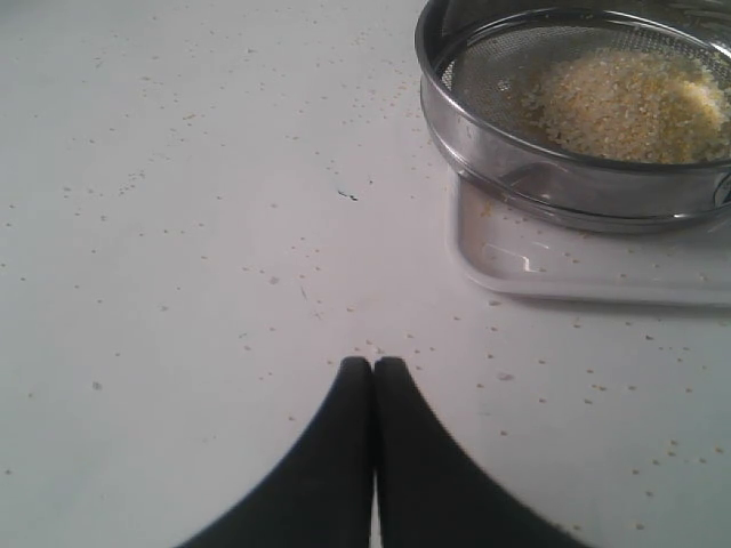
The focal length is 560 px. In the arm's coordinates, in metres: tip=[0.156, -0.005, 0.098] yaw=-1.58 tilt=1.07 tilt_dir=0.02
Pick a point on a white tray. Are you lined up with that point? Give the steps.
White tray: pixel (514, 254)
Spot straight below the gripper: (382, 539)
Offset right in the image ≈ 0.069 m
Offset up in the image ≈ 0.129 m
Image right, in the arm's axes = (cos(yaw), sin(yaw)) = (cos(-1.58), sin(-1.58)) = (-0.009, -1.000)
Image up, in the arm's axes = (-sin(yaw), cos(yaw)) = (1.000, -0.009)
Move = offset right × image right + offset up × image up = 0.069 × (-0.009, -1.000) + 0.129 × (1.000, -0.009) = (0.128, -0.070) m
New position = tip + move = (0.156, -0.005) + (0.128, -0.070) = (0.284, -0.075) m
Distance to move = √(0.128² + (-0.070)²) = 0.146 m
Lined up (within 0.02 m)? 0.146 ≥ 0.02, so no
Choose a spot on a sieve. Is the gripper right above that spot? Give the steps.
Sieve: pixel (483, 50)
Spot straight below the gripper: (382, 539)
Offset right in the image ≈ 0.072 m
Offset up in the image ≈ 0.288 m
Image right, in the arm's axes = (cos(yaw), sin(yaw)) = (cos(-1.58), sin(-1.58)) = (-0.009, -1.000)
Image up, in the arm's axes = (-sin(yaw), cos(yaw)) = (1.000, -0.009)
Move = offset right × image right + offset up × image up = 0.072 × (-0.009, -1.000) + 0.288 × (1.000, -0.009) = (0.287, -0.075) m
New position = tip + move = (0.156, -0.005) + (0.287, -0.075) = (0.443, -0.080) m
Distance to move = √(0.287² + (-0.075)²) = 0.297 m
Lined up (within 0.02 m)? 0.297 ≥ 0.02, so no
